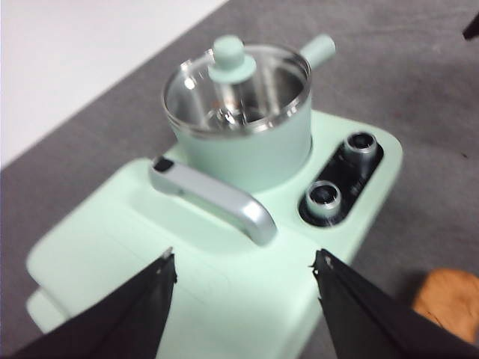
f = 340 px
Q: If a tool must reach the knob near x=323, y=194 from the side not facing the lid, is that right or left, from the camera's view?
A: right
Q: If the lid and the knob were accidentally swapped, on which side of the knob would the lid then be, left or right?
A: right
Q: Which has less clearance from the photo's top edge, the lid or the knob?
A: the lid
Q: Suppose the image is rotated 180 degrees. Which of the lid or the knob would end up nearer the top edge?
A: the knob
